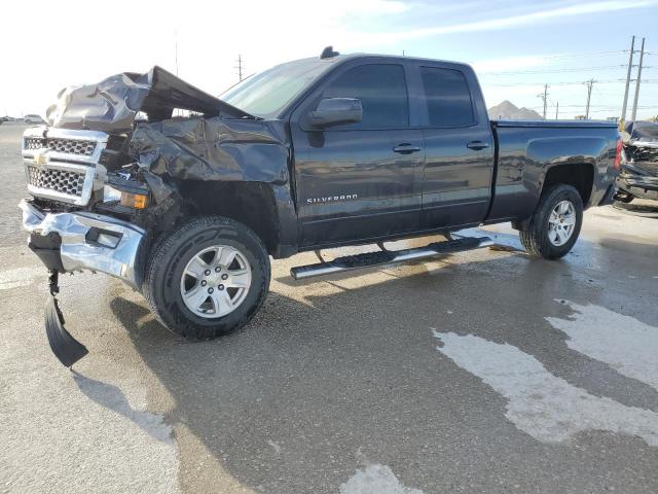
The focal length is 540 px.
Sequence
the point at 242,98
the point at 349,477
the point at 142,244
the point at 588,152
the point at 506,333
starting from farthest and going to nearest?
the point at 588,152 > the point at 242,98 > the point at 506,333 > the point at 142,244 > the point at 349,477

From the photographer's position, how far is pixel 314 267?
4340 mm

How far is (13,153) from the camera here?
20797mm

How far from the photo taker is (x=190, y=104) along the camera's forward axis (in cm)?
371

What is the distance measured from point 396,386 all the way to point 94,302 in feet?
8.99

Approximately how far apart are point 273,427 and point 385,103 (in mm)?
2896

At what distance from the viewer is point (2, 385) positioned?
10.4 ft

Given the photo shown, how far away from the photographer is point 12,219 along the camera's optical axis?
781cm

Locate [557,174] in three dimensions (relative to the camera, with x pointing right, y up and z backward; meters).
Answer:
(2.61, 0.83, -6.21)

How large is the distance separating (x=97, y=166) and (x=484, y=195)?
11.5 ft

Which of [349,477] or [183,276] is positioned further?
[183,276]

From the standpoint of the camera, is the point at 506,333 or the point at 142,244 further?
the point at 506,333

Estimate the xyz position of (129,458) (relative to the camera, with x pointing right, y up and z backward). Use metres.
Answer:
(-0.93, -0.98, -2.53)

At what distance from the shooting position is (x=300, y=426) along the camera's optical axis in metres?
2.79

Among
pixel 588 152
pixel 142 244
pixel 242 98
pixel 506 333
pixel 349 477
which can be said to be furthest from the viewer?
pixel 588 152

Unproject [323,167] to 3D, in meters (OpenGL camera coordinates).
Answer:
(-0.04, 0.61, -4.16)

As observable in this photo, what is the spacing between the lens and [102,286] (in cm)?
493

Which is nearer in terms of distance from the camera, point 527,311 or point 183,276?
point 183,276

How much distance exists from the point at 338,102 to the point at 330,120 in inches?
5.6

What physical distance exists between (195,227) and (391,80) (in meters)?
2.18

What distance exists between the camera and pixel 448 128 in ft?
16.2

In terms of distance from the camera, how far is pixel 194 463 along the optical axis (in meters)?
2.50

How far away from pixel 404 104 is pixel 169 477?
11.4 ft
